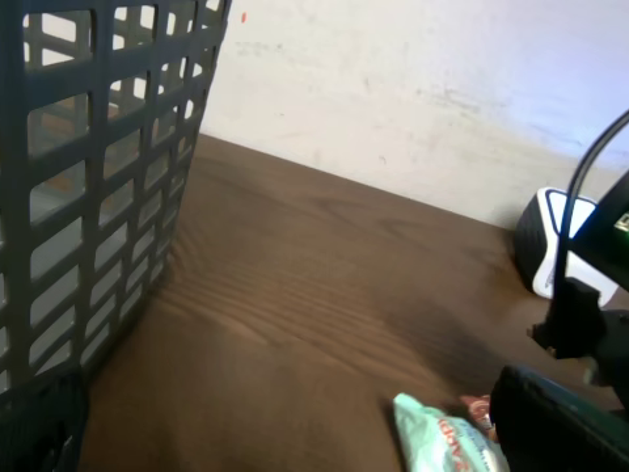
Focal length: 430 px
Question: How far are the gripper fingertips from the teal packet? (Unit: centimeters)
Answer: Approx. 20.9 centimetres.

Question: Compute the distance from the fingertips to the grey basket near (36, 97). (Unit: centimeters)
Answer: Approx. 9.5 centimetres.

